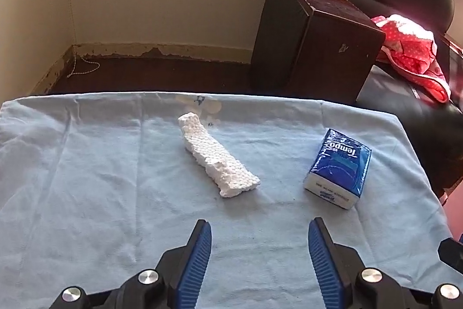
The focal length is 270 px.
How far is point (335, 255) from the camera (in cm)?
8.7
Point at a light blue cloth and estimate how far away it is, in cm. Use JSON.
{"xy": [89, 194], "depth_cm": 19.7}
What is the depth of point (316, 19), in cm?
48.0
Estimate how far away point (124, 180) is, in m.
0.215
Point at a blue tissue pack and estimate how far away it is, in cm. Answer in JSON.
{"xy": [338, 168], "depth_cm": 24.4}
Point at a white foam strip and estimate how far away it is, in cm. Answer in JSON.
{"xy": [218, 157], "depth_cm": 24.1}
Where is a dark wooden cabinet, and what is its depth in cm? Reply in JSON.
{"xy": [317, 45], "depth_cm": 52.3}
